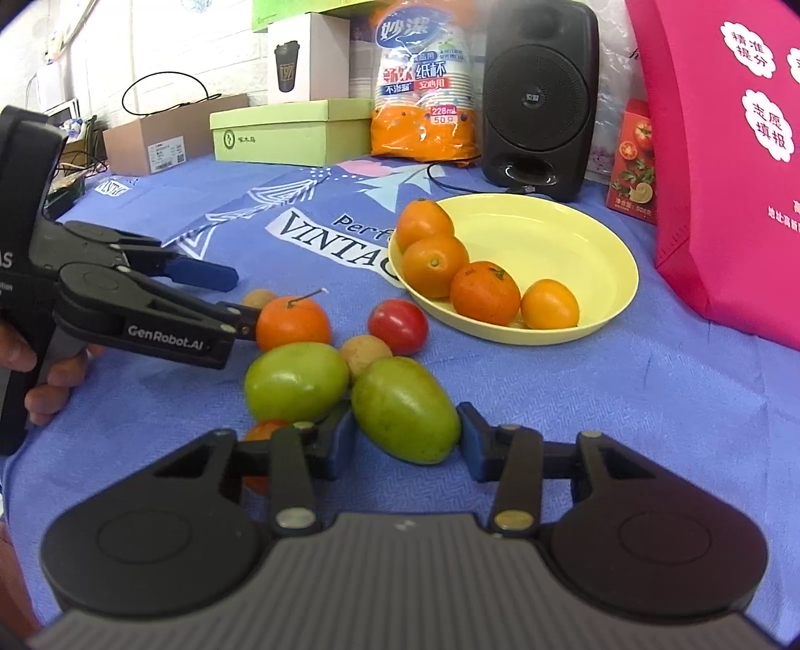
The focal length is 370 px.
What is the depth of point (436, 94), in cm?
38.5
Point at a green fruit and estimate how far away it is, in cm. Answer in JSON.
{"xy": [404, 411], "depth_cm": 11.5}
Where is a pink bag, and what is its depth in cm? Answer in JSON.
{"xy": [709, 235], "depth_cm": 18.0}
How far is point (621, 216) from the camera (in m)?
0.31
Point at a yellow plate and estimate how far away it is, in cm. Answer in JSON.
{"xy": [534, 238], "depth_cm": 27.9}
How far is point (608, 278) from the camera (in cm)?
22.9
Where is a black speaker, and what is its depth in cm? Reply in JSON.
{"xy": [543, 46], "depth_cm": 26.6}
